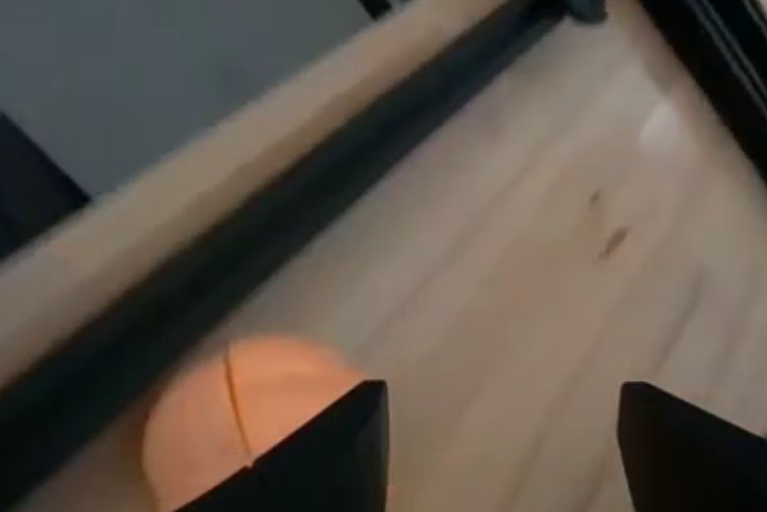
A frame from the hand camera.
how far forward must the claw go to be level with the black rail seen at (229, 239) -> In the gripper's forward direction, the gap from the tips to the black rail seen at (229, 239) measures 0.062 m.
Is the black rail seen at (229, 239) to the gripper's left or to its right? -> The black rail seen at (229, 239) lies to the gripper's left.
